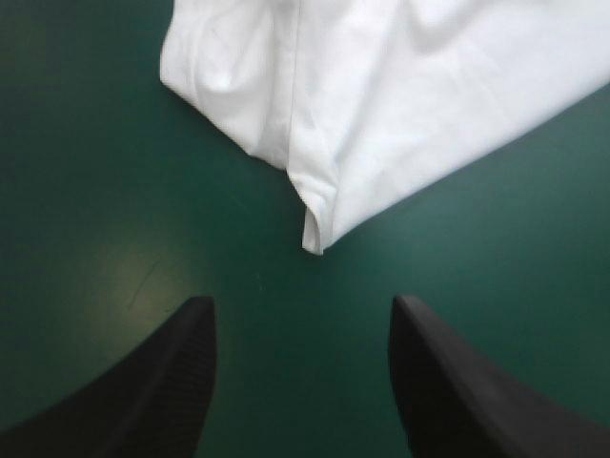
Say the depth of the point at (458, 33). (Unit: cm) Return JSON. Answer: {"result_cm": 25.9}
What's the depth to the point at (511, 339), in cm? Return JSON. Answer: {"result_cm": 26.0}
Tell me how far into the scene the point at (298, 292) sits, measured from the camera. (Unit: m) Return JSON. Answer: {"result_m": 0.262}
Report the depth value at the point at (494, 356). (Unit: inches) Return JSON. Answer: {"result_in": 10.2}
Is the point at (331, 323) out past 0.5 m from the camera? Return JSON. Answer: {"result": false}
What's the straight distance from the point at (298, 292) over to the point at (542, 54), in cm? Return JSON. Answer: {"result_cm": 18.7}
